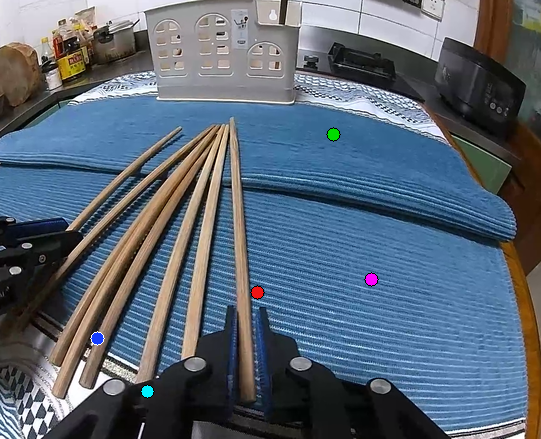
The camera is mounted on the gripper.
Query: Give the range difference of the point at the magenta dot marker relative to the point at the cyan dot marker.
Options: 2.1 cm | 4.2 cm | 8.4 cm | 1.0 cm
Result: 8.4 cm
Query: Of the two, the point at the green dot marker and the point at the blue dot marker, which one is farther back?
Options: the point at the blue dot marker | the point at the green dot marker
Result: the point at the green dot marker
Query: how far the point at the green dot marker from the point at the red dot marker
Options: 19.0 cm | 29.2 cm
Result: 19.0 cm
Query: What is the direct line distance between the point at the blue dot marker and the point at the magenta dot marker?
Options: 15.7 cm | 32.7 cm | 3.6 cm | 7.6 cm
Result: 15.7 cm
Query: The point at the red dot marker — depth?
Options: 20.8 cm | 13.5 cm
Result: 13.5 cm
